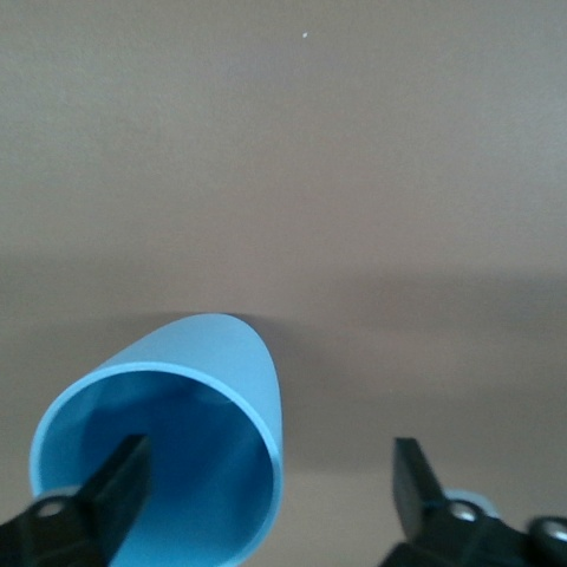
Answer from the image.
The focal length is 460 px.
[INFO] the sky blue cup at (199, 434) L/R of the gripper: left
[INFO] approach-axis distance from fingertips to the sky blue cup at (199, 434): 5.7 centimetres
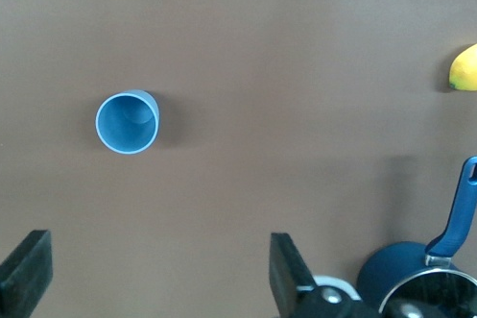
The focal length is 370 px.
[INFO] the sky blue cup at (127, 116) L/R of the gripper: left
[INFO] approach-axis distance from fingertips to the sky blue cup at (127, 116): 40.5 centimetres
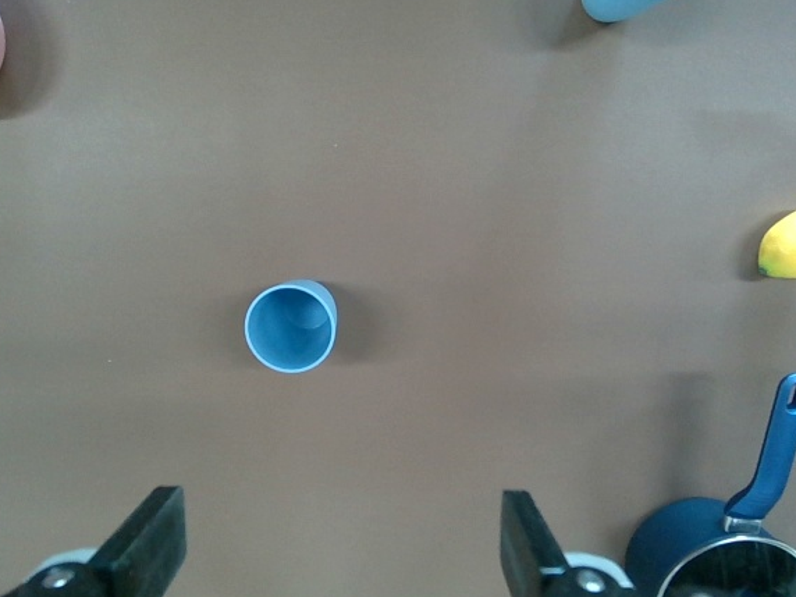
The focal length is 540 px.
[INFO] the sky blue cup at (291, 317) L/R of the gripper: left
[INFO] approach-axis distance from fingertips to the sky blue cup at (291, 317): 40.5 centimetres
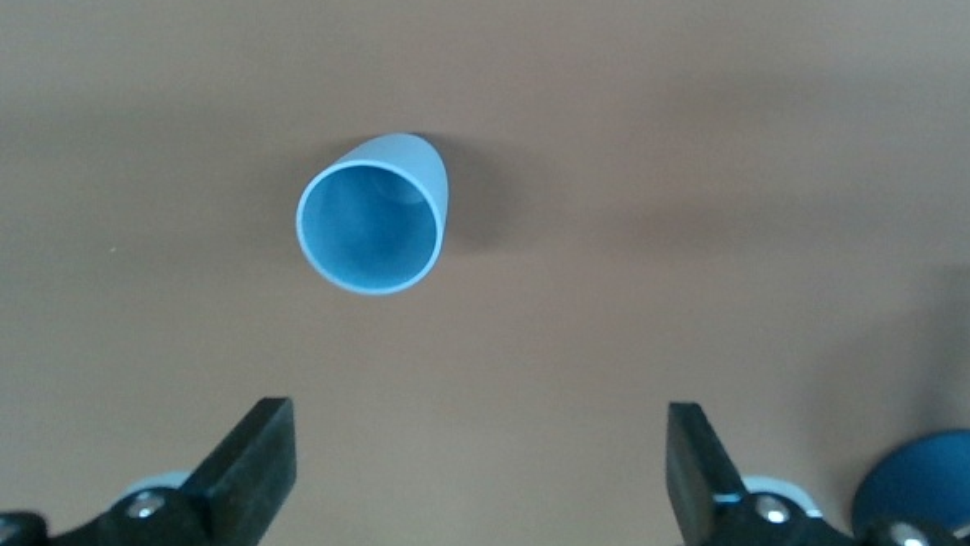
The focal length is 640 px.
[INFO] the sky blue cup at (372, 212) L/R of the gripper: left
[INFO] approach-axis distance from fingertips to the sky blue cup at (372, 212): 26.4 centimetres
